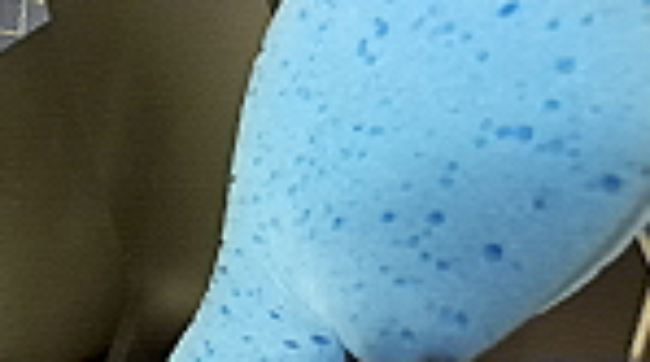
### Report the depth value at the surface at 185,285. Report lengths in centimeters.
About 19.1 cm

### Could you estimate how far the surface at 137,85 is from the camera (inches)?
About 7.9 in

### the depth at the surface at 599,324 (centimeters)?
About 15.2 cm

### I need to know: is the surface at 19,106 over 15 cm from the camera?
Yes

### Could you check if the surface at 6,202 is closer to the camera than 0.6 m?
Yes

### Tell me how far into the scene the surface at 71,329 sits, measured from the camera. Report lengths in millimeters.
About 243 mm

